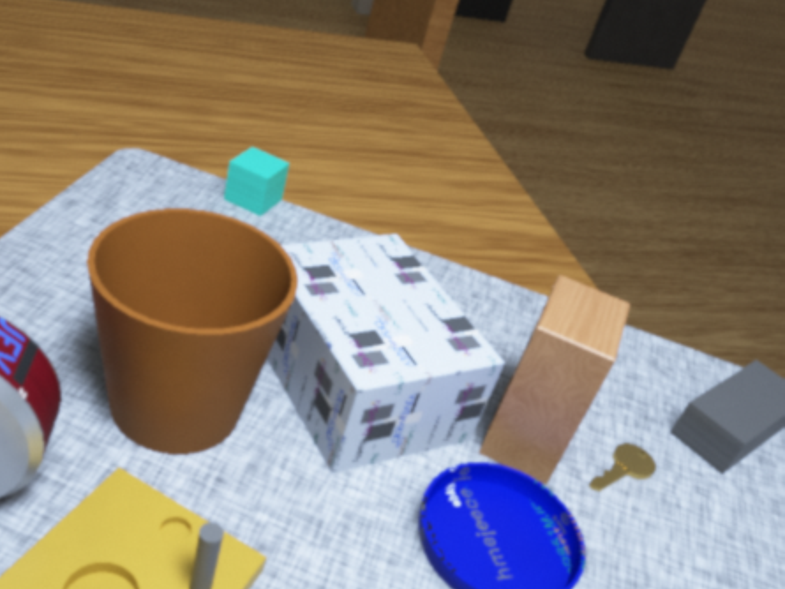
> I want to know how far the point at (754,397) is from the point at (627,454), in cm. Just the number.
8.8
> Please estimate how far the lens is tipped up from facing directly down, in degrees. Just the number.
55
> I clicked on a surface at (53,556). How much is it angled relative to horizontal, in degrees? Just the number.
0
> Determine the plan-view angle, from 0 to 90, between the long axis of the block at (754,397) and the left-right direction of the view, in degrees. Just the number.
42
